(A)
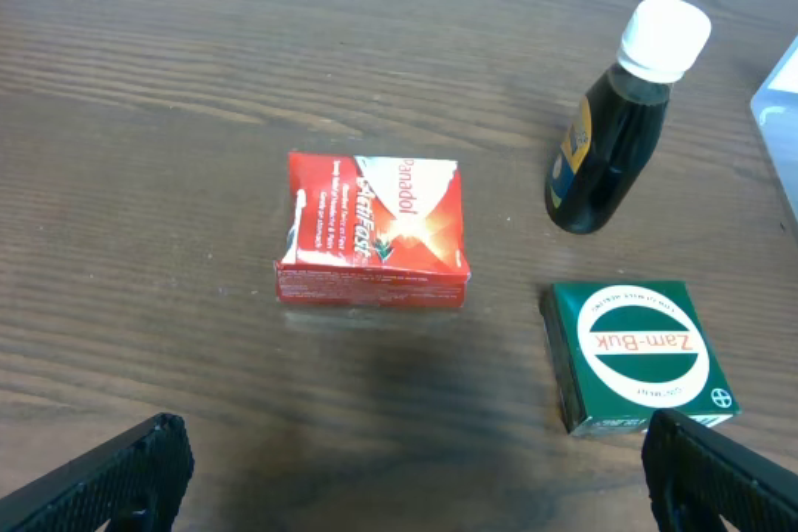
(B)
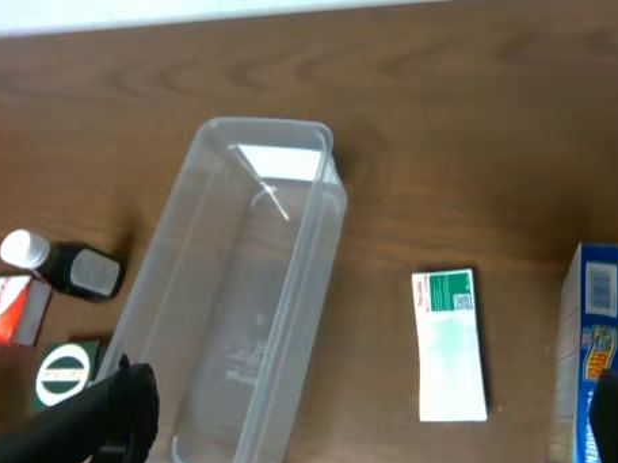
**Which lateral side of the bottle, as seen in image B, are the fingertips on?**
right

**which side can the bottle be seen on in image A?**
right

